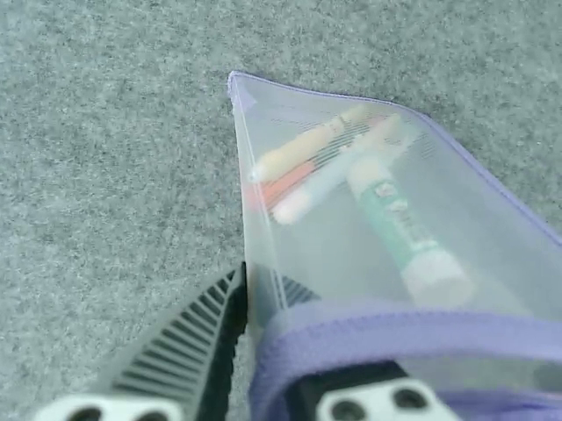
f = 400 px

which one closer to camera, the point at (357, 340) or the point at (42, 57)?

the point at (357, 340)

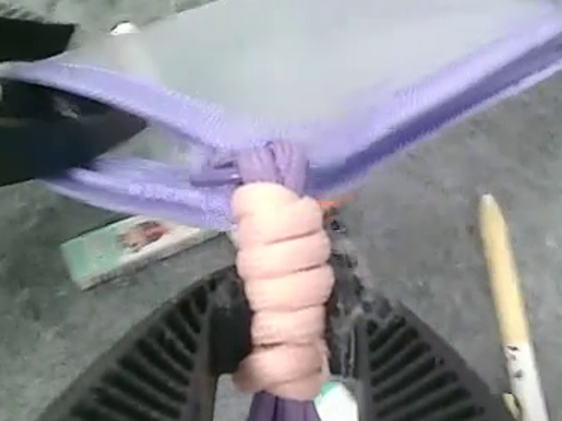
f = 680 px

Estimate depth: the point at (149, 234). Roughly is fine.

approx. 277mm

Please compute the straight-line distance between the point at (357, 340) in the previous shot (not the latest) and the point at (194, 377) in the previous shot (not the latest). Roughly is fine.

approx. 35mm

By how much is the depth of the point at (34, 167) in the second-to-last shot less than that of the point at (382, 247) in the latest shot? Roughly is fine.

51mm

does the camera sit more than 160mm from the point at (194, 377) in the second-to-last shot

no

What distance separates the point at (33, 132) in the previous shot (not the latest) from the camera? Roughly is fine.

approx. 248mm

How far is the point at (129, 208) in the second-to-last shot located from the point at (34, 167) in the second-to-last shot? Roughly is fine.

approx. 62mm

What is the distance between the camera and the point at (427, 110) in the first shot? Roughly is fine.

approx. 278mm

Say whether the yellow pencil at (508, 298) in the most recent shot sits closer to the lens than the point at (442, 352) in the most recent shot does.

no

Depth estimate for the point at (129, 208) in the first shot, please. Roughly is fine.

approx. 252mm

